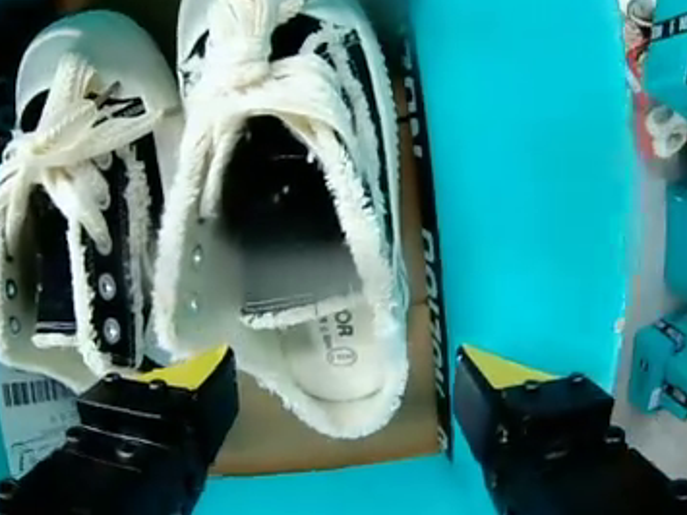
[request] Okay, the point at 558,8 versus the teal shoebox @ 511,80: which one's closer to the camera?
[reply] The point at 558,8
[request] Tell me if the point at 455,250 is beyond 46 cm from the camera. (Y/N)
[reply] N
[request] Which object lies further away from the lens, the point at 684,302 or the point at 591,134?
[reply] The point at 684,302
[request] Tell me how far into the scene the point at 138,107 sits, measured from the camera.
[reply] ~16.7 cm
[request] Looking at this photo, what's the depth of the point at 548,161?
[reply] ~10.4 cm
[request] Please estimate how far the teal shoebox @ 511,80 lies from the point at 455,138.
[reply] ~5.4 cm
